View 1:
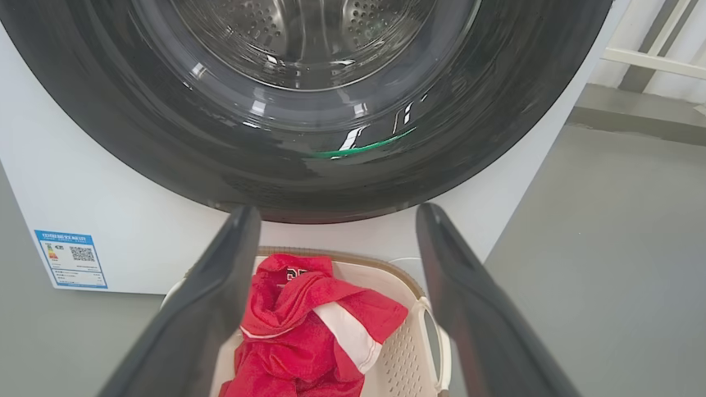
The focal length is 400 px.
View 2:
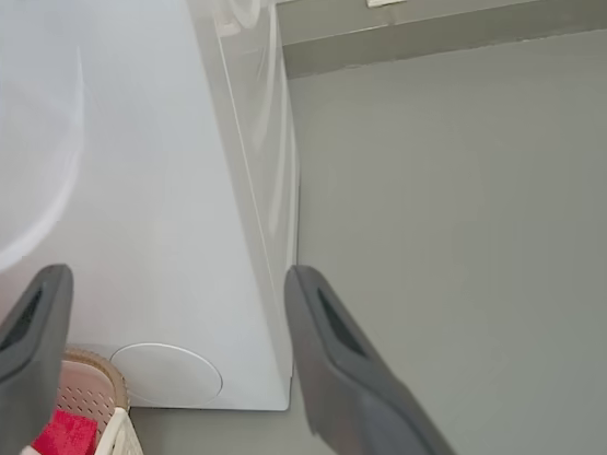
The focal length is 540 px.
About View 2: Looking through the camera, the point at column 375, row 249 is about 713 millimetres away.
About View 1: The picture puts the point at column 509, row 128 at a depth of 378 millimetres.
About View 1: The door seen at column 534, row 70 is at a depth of 344 millimetres.
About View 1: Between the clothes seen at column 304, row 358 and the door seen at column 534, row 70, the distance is 370 millimetres.
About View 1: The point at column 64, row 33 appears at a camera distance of 295 millimetres.
